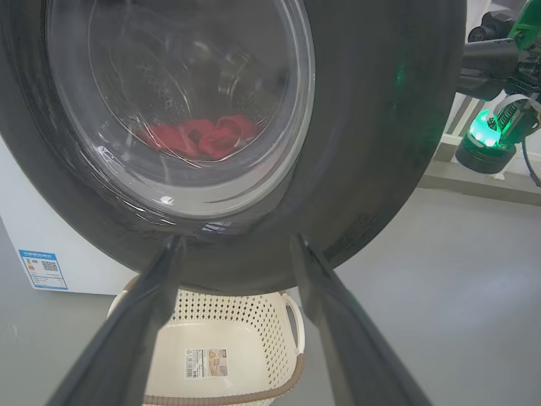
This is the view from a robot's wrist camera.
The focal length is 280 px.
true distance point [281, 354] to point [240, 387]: 10.6 centimetres
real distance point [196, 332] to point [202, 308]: 5.1 centimetres
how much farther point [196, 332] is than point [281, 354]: 7.7 centimetres
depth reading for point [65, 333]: 47.2 centimetres
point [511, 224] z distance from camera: 131.4 centimetres
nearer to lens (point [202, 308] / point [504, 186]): point [202, 308]
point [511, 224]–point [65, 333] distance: 171.0 centimetres
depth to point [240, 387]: 47.8 centimetres
